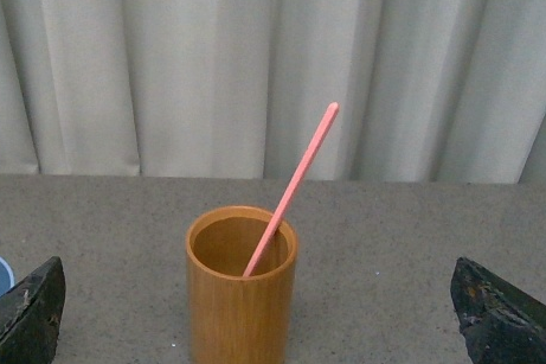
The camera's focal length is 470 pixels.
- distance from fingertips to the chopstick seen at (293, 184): 25 cm
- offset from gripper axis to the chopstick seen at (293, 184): 5 cm right, then 12 cm down
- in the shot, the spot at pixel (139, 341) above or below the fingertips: below
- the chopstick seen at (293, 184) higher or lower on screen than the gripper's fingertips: higher
